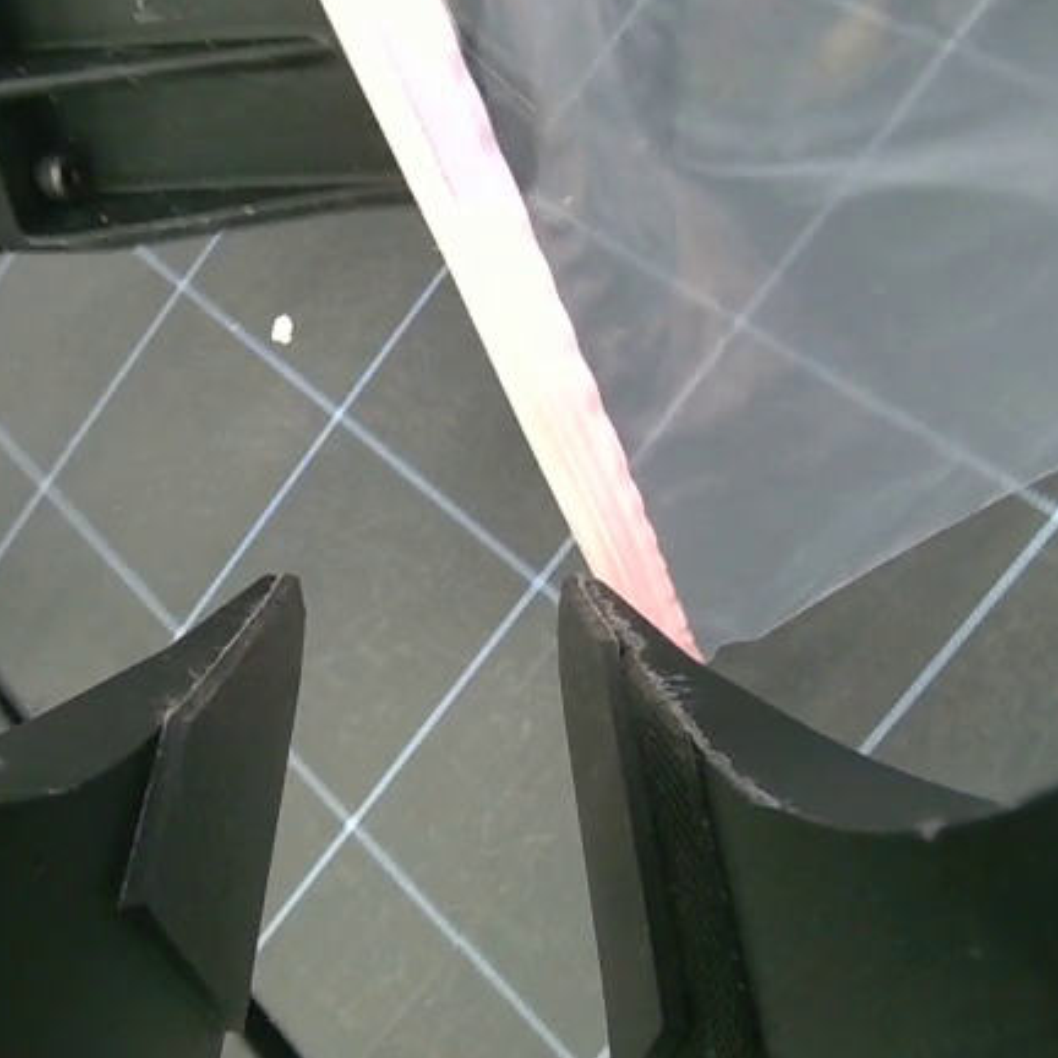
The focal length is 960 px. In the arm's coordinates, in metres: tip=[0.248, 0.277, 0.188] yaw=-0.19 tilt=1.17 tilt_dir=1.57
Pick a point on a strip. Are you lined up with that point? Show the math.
Strip: at (493, 270)
Spot straight below the gripper: (650, 673)
Error right in the image ≈ 0.012 m (as if seen from straight overhead; perspective puts the point's pixel left of the landing spot)
Error up in the image ≈ 0.052 m
Image right, in the arm's axes = (cos(yaw), sin(yaw)) = (cos(-0.19), sin(-0.19)) = (0.982, -0.189)
Image up, in the arm's axes = (-sin(yaw), cos(yaw)) = (0.189, 0.982)
Move = error right × image right + error up × image up = 0.012 × (0.982, -0.189) + 0.052 × (0.189, 0.982) = (0.022, 0.049) m
New position = tip + move = (0.248, 0.277) + (0.022, 0.049) = (0.270, 0.326) m
Distance to move = √(0.022² + 0.049²) = 0.054 m
Lined up (within 0.02 m)? 0.054 ≥ 0.02, so no
